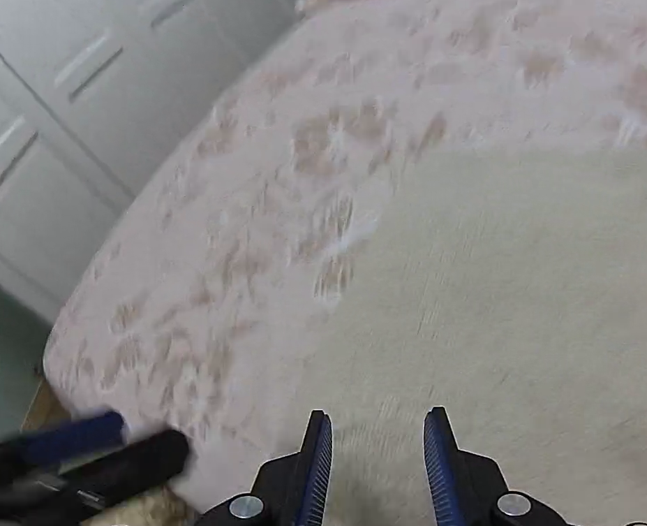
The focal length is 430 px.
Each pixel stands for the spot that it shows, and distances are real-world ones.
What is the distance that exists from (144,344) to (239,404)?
0.527ft

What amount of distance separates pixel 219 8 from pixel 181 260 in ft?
4.686

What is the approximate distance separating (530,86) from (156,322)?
0.428 meters

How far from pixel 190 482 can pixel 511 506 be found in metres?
0.269

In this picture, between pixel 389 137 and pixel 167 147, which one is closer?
pixel 389 137

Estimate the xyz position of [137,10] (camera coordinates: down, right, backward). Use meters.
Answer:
(-0.866, -0.647, -1.192)

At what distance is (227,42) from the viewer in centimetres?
150.1

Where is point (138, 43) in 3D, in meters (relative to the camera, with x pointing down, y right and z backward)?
(-0.740, -0.628, -1.217)

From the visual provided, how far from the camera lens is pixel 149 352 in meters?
0.379

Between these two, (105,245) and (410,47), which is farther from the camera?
(105,245)

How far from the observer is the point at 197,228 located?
1.579 feet

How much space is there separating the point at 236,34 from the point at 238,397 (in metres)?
1.619

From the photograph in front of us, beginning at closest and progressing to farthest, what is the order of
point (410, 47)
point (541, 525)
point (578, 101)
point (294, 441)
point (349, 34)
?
point (541, 525)
point (294, 441)
point (578, 101)
point (410, 47)
point (349, 34)

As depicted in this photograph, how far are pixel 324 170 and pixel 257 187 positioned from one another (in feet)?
0.277

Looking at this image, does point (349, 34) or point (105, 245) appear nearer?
point (105, 245)

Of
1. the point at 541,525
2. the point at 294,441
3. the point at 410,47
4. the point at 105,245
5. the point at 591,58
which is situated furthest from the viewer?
the point at 105,245

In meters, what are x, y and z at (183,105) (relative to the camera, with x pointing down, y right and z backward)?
(-0.551, -0.491, -1.385)

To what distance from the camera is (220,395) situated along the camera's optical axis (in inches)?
11.78

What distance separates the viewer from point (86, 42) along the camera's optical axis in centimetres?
107.7

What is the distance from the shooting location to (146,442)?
116 mm

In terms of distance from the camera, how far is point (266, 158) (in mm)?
509

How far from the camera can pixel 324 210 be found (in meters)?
0.381

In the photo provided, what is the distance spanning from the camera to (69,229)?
1.095 metres
